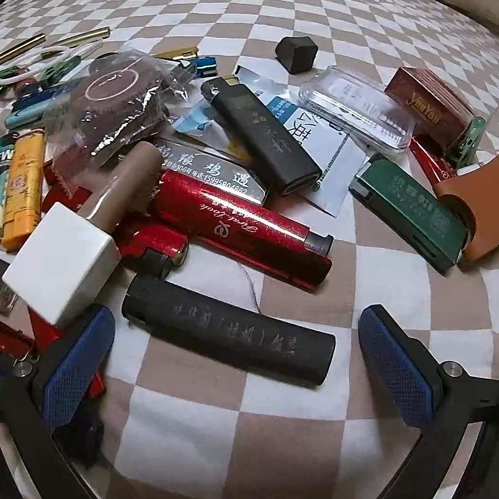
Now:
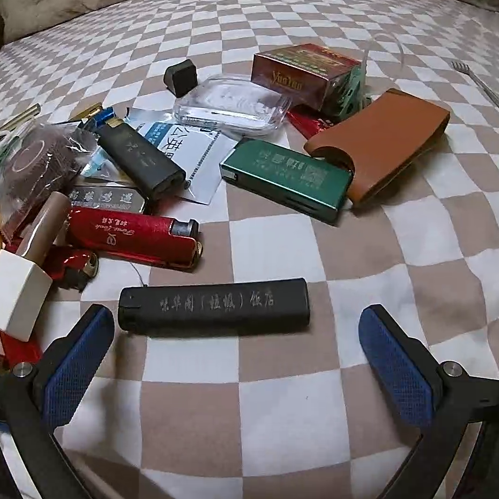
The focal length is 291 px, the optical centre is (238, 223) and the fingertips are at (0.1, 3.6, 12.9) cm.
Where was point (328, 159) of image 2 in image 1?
[451, 207]
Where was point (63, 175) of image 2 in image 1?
[157, 123]
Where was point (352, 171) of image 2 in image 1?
[472, 230]
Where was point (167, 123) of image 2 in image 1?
[290, 102]
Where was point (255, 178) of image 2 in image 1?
[391, 205]
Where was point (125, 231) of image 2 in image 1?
[245, 225]
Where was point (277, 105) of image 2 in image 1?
[406, 127]
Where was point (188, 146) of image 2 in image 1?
[317, 139]
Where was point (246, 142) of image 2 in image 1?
[381, 160]
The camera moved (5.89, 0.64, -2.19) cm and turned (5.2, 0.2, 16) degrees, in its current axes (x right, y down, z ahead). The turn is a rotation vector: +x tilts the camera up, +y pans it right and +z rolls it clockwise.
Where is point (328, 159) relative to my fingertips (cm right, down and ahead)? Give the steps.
Match in image 1: (451, 207)
Lens distortion: too large to triangulate
Depth by eye: about 14.9 cm
Right of the camera: about 4.9 cm
Down from the camera: about -3.5 cm
From the fingertips = (right, down, depth) - fingertips = (4.9, -3.5, 14.9) - (0.1, 3.6, 12.9) = (4.8, -7.1, 2.0) cm
If I closed now, would that point be between the fingertips? no
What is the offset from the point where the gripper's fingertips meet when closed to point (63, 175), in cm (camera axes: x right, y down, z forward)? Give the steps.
Match in image 1: (157, 123)
Lens distortion: too large to triangulate
Depth by eye: about 15.6 cm
Right of the camera: about -10.9 cm
Down from the camera: about -3.0 cm
From the fingertips = (right, down, depth) - fingertips = (-10.9, -3.0, 15.6) - (0.1, 3.6, 12.9) = (-11.0, -6.6, 2.7) cm
If I closed now, would that point be between the fingertips? no
